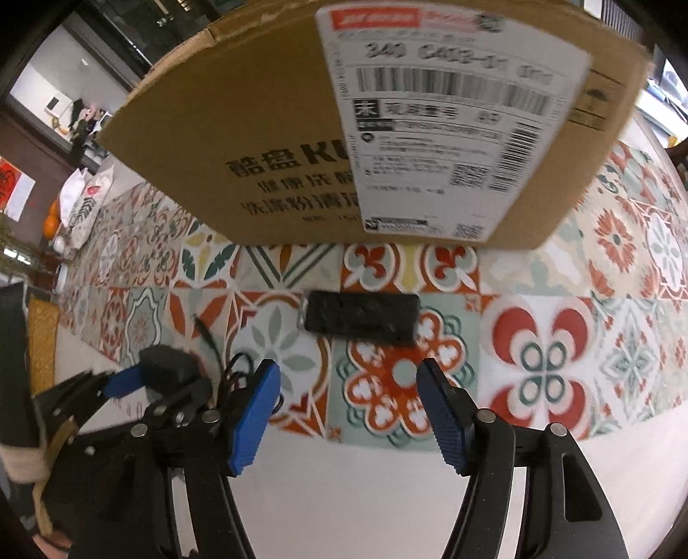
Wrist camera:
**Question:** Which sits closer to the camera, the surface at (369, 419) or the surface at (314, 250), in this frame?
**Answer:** the surface at (369, 419)

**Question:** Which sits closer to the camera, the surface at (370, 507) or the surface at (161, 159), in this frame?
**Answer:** the surface at (161, 159)

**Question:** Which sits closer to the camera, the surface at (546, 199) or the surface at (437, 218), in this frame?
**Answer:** the surface at (546, 199)

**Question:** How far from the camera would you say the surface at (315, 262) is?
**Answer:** about 188 millimeters

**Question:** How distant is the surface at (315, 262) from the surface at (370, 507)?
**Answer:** about 176 millimeters

